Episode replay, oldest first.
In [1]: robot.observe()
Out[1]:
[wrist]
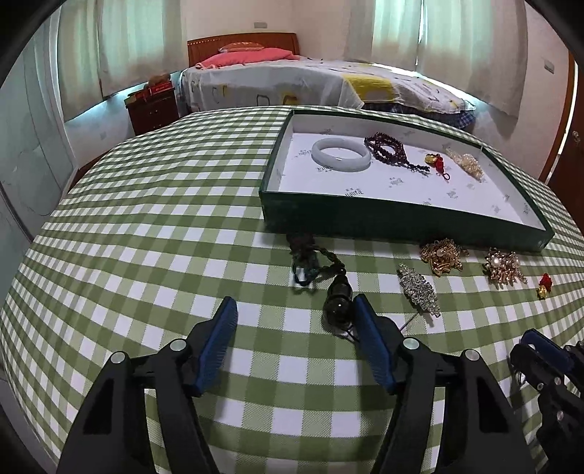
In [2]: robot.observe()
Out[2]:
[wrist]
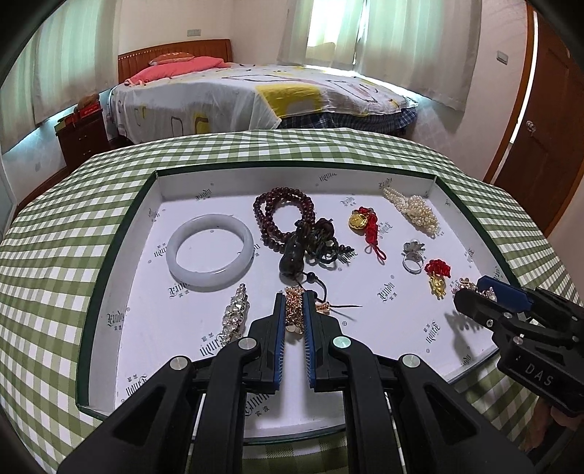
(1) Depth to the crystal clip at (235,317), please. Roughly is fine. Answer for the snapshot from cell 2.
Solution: I'd say 5in.
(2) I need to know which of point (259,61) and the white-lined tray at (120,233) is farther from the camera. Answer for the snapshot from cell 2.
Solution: Point (259,61) is more distant.
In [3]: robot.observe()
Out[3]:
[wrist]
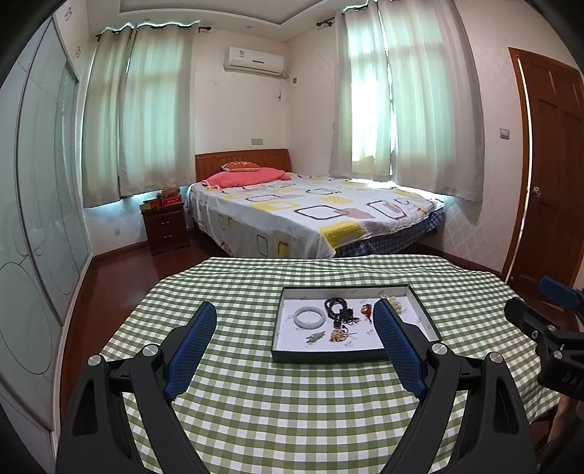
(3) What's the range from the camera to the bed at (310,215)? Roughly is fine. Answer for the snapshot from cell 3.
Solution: 40in.
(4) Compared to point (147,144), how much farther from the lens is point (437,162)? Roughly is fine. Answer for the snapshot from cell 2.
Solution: 4in.
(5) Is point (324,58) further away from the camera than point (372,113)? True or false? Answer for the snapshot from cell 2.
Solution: True
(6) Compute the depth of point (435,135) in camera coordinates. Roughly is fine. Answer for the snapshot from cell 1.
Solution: 11in or so.
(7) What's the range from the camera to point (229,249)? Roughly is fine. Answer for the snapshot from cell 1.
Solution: It's 6in away.
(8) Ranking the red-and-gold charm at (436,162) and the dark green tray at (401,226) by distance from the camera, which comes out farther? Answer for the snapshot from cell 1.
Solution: Probably the red-and-gold charm.
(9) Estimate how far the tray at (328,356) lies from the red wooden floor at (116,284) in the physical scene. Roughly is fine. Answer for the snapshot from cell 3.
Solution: Roughly 76in in a straight line.
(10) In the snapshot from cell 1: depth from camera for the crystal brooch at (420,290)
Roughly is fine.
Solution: It's roughly 5in from the lens.
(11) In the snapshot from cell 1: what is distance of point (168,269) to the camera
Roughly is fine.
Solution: Roughly 6in from the viewpoint.
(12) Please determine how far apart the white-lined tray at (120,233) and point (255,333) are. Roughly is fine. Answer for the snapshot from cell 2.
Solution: My estimate is 5in.
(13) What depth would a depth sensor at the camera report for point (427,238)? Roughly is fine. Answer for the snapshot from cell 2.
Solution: 8in, roughly.
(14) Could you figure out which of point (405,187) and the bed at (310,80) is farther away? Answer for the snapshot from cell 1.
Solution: That's the bed at (310,80).
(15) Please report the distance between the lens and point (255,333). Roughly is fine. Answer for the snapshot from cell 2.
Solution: It's 3in away.
